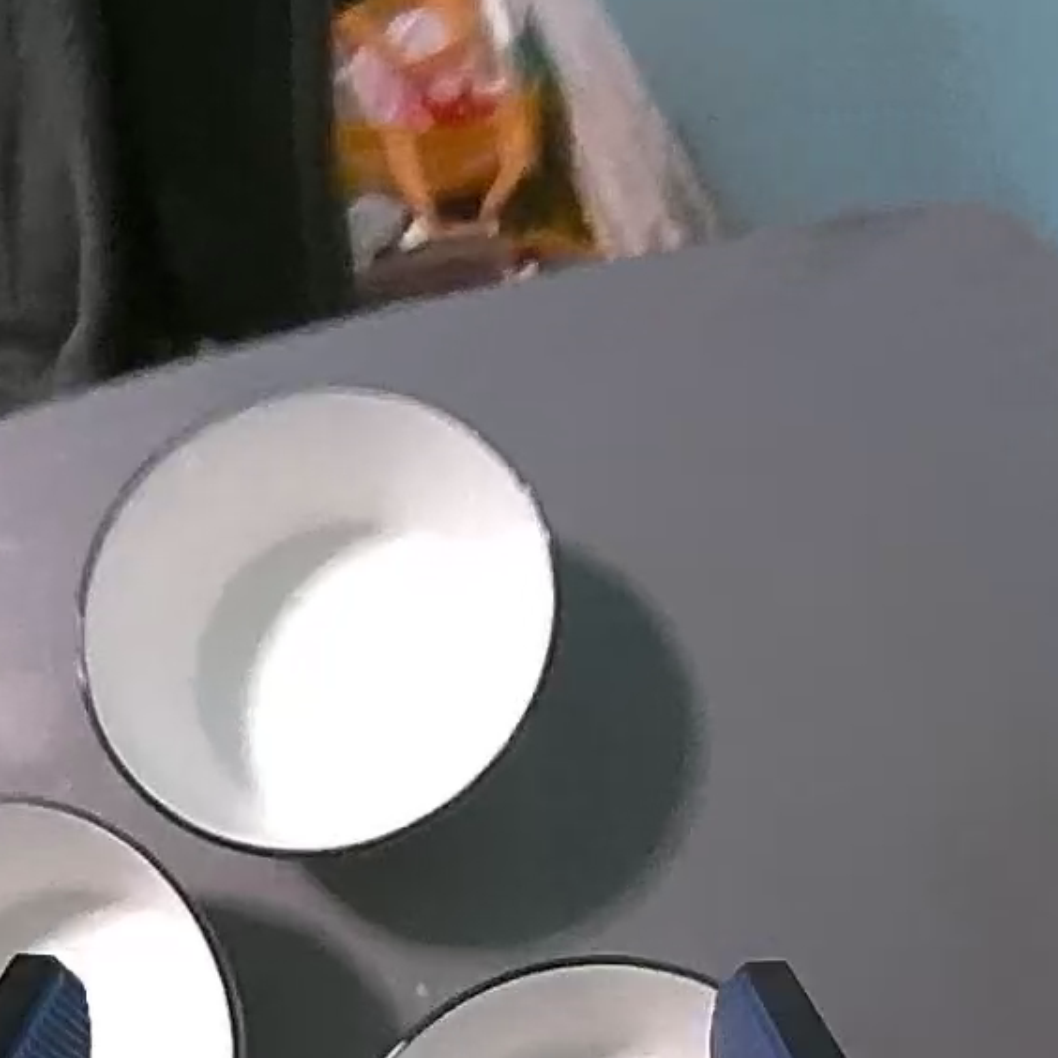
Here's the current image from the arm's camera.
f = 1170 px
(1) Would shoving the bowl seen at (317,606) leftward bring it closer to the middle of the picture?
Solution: no
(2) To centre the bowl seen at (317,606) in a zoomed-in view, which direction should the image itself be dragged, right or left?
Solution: right
